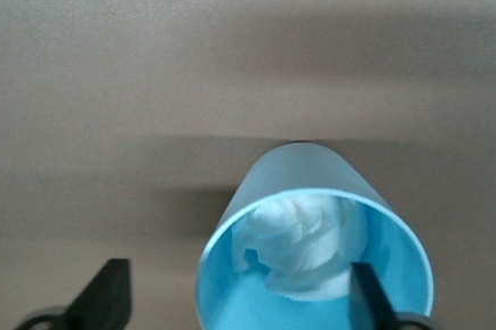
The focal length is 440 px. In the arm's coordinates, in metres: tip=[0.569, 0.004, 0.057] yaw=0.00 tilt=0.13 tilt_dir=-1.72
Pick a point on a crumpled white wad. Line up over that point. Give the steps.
Crumpled white wad: at (298, 246)
Going straight down, the gripper lands at: (246, 246)
Offset right in the picture: about 0.024 m
Offset up in the picture: about 0.000 m
Picture right, in the arm's axes = (cos(yaw), sin(yaw)) = (cos(0.00), sin(0.00)) = (1.000, 0.000)
Picture up, in the arm's axes = (-sin(yaw), cos(yaw)) = (0.000, 1.000)
Move = offset right * picture right + offset up * picture up = 0.024 * (1.000, 0.000) + 0.000 * (0.000, 1.000) = (0.024, 0.000) m
New position = tip + move = (0.569, 0.004) + (0.024, 0.000) = (0.593, 0.004) m
Length of the move = sqrt(0.024^2 + 0.000^2) = 0.024 m
Lined up to begin with (within 0.02 m)? 0.024 >= 0.02, so no
